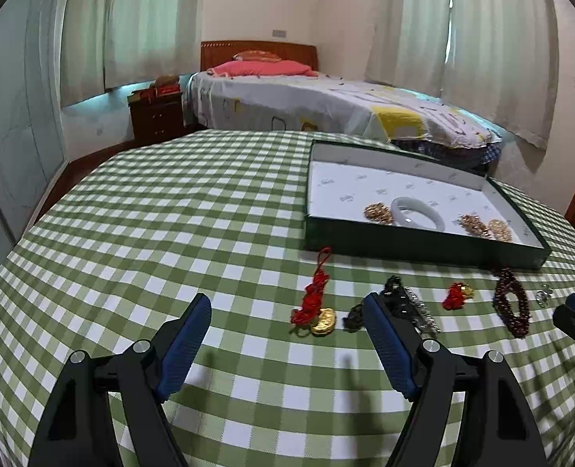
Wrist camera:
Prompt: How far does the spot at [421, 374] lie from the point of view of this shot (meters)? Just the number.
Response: 0.061

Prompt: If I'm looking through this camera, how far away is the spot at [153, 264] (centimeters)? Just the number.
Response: 18.4

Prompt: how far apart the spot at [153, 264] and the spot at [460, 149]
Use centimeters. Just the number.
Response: 115.3

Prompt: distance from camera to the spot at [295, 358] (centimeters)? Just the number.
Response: 13.4

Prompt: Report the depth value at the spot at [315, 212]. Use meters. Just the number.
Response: 0.252

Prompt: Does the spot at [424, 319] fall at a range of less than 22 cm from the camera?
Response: yes

